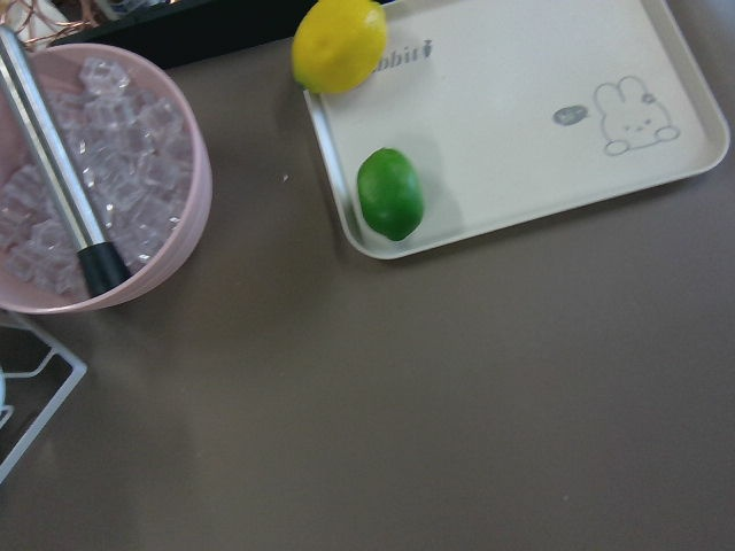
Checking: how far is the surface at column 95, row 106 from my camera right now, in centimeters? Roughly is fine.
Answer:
39 centimeters
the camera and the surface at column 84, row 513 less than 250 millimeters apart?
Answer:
no
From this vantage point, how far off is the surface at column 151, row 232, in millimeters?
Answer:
380 millimeters
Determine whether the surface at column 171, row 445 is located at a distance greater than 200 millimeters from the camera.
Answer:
yes
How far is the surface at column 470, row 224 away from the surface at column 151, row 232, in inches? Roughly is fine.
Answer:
9 inches
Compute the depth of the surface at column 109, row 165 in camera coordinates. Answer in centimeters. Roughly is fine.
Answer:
39 centimeters
